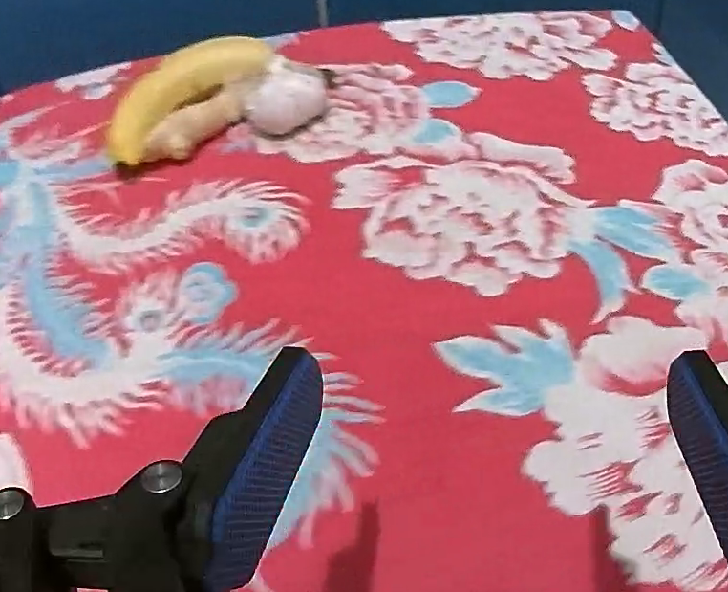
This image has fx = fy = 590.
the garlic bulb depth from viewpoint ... 13.4 inches
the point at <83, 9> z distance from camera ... 19.8 inches
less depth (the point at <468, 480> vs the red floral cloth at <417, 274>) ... the point at <468, 480>
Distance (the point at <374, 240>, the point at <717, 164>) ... 8.5 inches
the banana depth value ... 14.7 inches
